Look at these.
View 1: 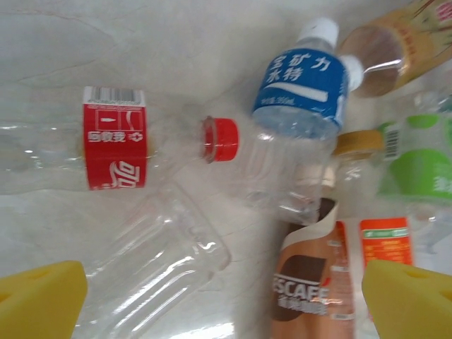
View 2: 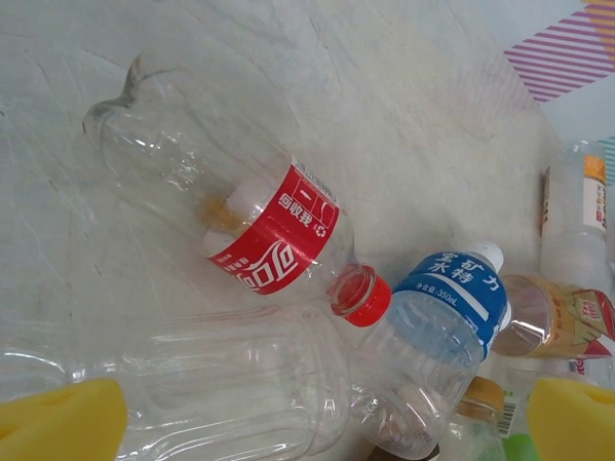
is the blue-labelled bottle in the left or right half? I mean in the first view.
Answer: right
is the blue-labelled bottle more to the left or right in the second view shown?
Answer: right
